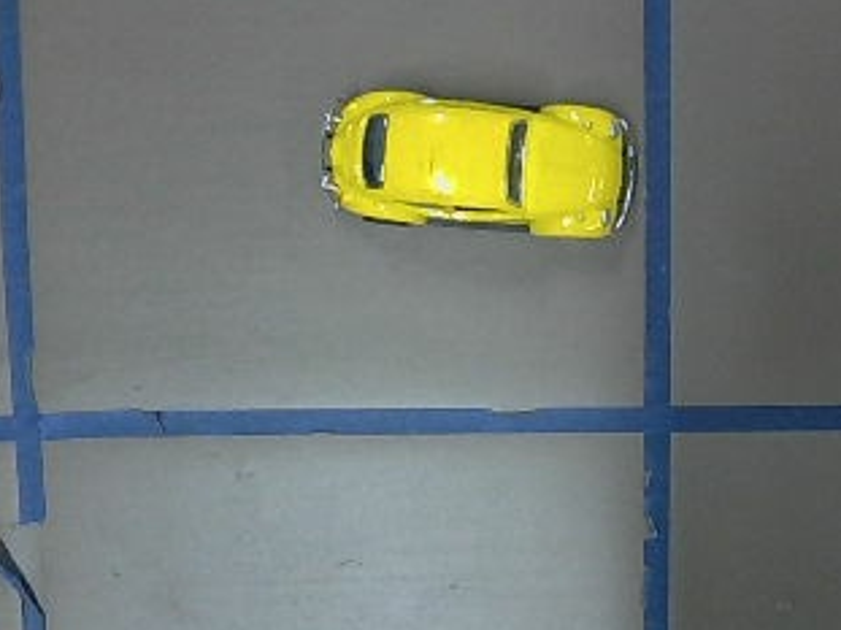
Planning a pinch grasp: is the car narrower than the 1 in finger gap? Return a boolean.
Answer: False
real length of the car? (Unit: inches) Just the number.
Answer: 4.5
Find the depth of the car. (Unit: inches) Just the number.
Answer: 17.2
